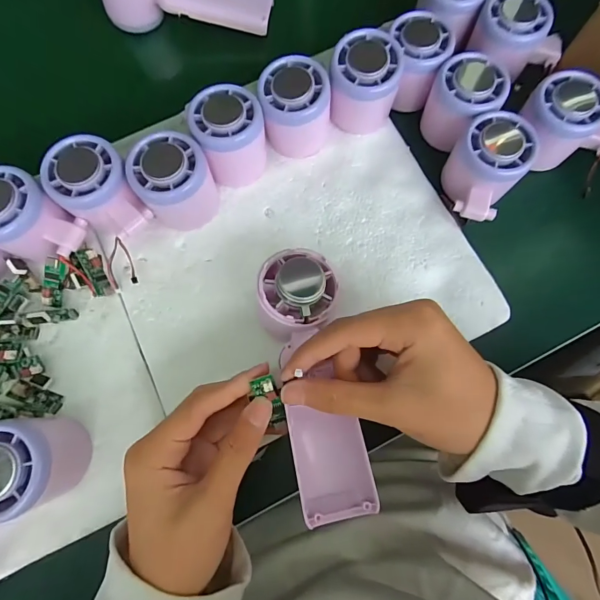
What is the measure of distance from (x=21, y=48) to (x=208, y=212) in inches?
24.65

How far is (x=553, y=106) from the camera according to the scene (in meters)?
0.282

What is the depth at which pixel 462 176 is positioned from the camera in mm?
293

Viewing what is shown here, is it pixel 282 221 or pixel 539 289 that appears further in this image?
pixel 539 289

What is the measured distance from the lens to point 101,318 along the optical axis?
291 millimetres

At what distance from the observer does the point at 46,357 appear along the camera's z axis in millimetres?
283

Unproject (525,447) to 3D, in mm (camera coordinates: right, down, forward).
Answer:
(118, 77, 196)

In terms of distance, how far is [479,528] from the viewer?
1.190 ft

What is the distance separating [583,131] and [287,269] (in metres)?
0.252

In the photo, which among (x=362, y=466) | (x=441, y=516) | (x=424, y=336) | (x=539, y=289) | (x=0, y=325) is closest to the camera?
(x=424, y=336)

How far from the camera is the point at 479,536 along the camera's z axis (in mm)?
360

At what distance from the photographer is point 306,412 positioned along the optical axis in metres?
0.229

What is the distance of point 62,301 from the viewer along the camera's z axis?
0.292 meters

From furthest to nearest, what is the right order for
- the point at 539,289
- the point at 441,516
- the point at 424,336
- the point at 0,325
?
the point at 539,289 → the point at 441,516 → the point at 0,325 → the point at 424,336

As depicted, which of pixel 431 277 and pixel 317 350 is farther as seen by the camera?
pixel 431 277

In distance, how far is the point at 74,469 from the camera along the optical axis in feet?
0.851

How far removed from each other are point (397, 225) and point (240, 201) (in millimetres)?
133

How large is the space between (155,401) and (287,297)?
13.3cm

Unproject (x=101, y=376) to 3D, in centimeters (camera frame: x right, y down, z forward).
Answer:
(-14.9, 5.7, 28.0)

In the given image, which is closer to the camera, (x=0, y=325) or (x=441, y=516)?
(x=0, y=325)

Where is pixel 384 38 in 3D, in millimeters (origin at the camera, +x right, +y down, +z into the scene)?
(64, -197, 282)

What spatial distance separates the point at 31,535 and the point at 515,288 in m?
0.515

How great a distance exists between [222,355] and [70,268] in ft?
0.431
